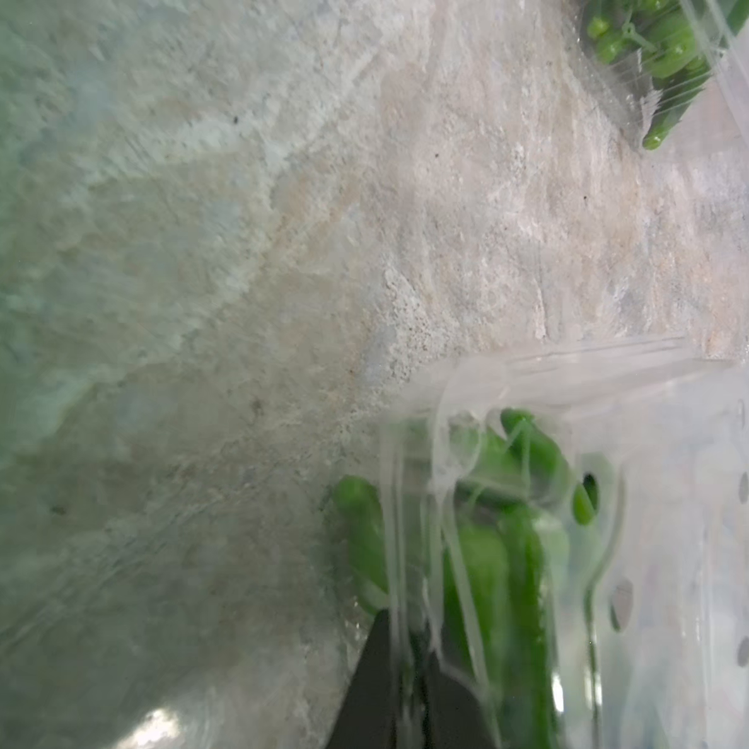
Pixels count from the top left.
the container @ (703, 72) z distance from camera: 20.7 cm
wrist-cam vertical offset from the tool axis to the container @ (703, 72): up by 12.3 cm
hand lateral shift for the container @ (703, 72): right by 14.4 cm
